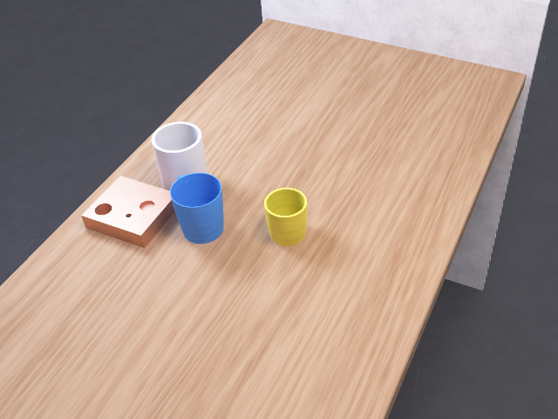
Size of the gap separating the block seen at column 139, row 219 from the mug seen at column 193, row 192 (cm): 0.8
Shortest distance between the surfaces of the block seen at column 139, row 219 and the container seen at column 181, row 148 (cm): 0.7
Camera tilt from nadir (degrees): 46
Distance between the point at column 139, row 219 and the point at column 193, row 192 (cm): 8.6
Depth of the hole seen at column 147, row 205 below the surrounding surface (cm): 0.7
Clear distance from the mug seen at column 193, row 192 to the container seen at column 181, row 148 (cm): 0.7
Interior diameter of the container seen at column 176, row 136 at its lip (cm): 6.4
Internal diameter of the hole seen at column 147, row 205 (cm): 2.2
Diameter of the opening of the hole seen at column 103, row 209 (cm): 2.5
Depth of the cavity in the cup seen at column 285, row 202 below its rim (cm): 6.0
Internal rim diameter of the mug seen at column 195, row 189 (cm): 6.9
